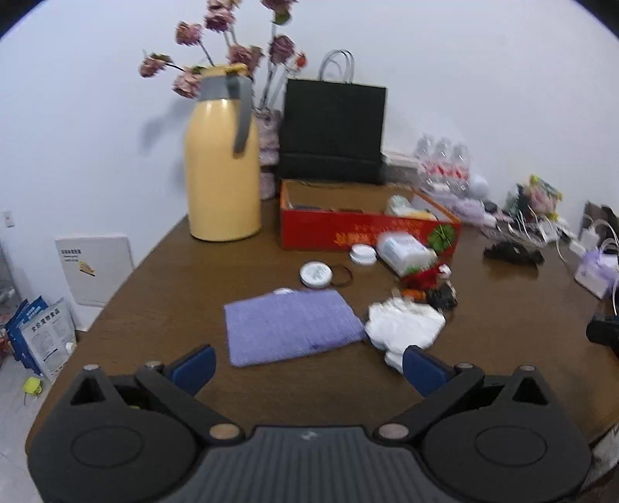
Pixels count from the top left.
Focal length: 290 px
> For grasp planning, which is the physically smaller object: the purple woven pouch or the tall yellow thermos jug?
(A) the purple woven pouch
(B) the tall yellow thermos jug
(A) the purple woven pouch
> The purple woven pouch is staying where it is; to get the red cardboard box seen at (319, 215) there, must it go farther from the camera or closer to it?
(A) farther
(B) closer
(B) closer
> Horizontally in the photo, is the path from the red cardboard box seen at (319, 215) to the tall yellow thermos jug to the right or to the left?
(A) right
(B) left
(B) left
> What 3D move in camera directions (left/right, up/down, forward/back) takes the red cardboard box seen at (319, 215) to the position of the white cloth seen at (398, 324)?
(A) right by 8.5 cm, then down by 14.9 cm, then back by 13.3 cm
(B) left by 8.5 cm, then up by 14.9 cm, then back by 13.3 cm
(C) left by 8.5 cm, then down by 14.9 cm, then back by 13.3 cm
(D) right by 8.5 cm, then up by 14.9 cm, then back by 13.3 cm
(A) right by 8.5 cm, then down by 14.9 cm, then back by 13.3 cm
